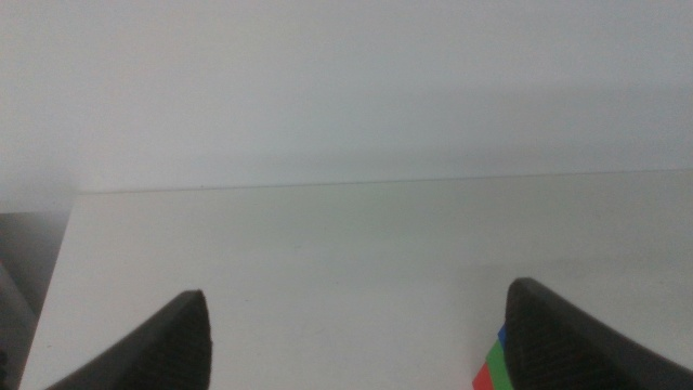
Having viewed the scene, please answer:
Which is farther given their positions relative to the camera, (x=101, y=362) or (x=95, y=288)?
(x=95, y=288)

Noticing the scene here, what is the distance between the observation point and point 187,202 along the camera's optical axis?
70.0cm

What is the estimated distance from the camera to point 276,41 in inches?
22.62

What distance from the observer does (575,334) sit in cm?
8.8

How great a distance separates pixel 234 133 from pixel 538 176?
1.623 ft

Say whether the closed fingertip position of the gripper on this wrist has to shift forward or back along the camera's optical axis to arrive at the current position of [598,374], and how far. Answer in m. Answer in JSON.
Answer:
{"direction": "back", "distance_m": 0.041}

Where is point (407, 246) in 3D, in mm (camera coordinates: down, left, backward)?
(71, -85, -675)

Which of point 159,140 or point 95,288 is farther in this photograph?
point 159,140

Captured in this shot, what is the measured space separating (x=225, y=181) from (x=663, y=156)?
71.7 cm

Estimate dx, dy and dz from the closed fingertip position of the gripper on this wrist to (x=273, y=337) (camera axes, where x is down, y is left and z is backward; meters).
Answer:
(0.131, 0.087, -0.442)

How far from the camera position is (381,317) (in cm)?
59.2

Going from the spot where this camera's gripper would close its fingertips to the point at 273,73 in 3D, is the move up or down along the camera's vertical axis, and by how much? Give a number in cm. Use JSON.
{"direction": "up", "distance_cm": 18.1}

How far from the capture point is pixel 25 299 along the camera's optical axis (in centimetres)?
75.3

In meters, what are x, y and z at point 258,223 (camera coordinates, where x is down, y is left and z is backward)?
(0.040, 0.122, -0.680)

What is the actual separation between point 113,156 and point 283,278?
0.916 ft

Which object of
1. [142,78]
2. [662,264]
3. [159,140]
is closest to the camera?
[142,78]

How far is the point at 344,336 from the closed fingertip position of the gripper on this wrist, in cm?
47.0

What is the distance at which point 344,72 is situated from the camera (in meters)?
0.618

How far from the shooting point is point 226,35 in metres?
0.559

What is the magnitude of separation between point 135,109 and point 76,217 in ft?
0.588

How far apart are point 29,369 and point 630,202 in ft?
2.786

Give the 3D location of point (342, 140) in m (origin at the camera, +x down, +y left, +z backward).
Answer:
(-0.078, 0.005, -0.694)

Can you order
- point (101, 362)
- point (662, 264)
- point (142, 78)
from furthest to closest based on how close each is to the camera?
point (662, 264) > point (142, 78) > point (101, 362)

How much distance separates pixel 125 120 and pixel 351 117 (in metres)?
0.288

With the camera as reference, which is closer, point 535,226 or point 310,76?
point 310,76

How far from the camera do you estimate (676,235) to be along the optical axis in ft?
2.429

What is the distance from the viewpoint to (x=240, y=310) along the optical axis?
0.582 metres
